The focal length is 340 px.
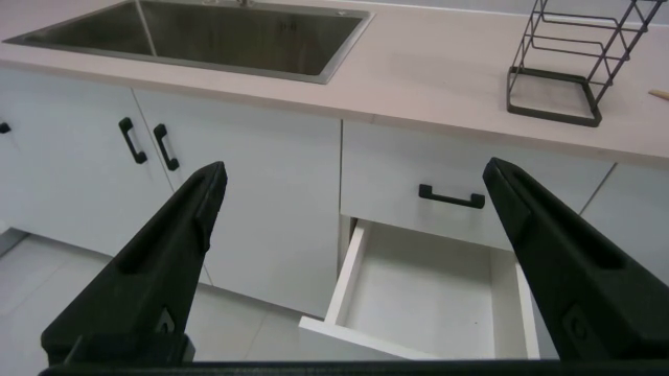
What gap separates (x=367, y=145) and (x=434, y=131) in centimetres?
11.0

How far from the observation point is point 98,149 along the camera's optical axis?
2.445ft

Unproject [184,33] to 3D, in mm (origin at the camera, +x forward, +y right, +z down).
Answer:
(971, -422, -456)

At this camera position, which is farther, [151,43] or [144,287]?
[151,43]

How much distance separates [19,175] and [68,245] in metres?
0.376

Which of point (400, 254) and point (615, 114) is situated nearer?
point (615, 114)

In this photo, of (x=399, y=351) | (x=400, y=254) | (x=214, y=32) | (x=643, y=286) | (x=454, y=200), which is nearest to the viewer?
(x=643, y=286)

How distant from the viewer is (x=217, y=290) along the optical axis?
3.570 ft

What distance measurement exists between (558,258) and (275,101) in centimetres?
48.1

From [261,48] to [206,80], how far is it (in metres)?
0.427

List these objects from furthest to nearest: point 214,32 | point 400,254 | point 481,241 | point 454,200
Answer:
point 214,32 > point 400,254 > point 481,241 > point 454,200

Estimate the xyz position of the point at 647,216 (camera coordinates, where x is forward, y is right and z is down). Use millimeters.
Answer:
(497, 454, 32)

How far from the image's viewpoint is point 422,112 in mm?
493

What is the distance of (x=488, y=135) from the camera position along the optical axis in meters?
0.463

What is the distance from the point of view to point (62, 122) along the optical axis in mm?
721

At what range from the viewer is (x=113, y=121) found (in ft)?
2.203

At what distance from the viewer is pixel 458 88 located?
1.822ft

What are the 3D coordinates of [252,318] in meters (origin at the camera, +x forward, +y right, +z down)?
(1.032, -0.243, 0.371)

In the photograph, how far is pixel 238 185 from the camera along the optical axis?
0.688 meters

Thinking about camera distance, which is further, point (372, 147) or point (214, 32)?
point (214, 32)

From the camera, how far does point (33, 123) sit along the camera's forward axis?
75.3 cm

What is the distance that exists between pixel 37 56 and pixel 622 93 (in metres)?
1.030

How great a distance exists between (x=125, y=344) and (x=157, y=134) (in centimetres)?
64.8
